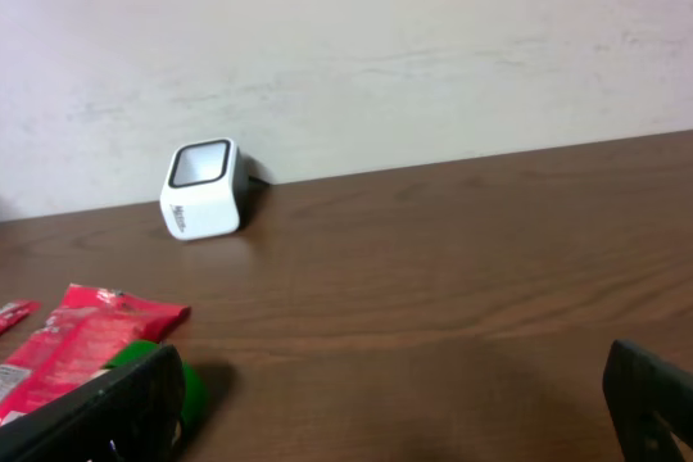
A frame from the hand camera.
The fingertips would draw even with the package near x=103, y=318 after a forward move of 20.5 centimeters.
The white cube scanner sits 44.9 centimeters from the gripper's fingertips.
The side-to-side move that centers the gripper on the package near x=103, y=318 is 23.7 centimeters to the left.
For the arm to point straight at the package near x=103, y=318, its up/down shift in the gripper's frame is 13.7 centimeters down.
